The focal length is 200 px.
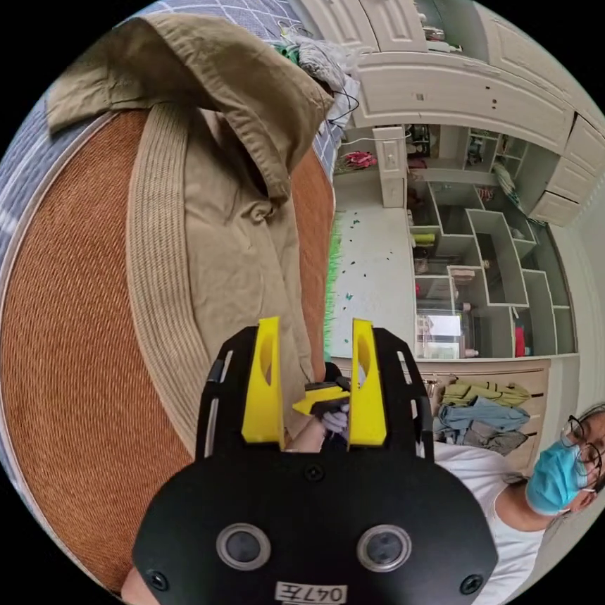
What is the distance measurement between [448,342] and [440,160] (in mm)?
2617

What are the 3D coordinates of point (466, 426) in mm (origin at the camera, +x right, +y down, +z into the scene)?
(1699, 1264, 1354)

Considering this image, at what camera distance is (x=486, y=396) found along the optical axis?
1.361 meters

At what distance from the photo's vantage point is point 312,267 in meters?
0.827

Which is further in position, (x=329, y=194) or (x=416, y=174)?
(x=416, y=174)

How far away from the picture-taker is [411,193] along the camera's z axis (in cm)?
252.9

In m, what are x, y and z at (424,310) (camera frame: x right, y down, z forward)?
(1.389, 0.070, 2.008)

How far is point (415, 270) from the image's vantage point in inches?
88.51

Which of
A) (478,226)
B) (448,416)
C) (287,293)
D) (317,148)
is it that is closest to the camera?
(287,293)

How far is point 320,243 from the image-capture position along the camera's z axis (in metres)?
0.921

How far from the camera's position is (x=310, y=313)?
785mm

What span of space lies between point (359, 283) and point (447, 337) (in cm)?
118.8

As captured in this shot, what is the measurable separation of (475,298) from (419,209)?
158.6 centimetres

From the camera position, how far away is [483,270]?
5.700ft

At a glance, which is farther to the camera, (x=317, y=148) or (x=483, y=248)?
(x=483, y=248)

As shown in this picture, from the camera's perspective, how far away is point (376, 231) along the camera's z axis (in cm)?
236.2

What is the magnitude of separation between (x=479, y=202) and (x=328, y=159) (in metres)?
2.648

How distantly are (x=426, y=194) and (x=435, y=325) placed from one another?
206.7 centimetres

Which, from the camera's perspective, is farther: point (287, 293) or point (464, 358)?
point (464, 358)

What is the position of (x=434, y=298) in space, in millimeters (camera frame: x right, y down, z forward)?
(1527, -73, 1989)

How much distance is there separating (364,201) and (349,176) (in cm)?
50.1

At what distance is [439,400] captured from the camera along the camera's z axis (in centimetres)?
167.8

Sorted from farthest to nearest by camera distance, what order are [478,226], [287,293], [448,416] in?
[478,226]
[448,416]
[287,293]
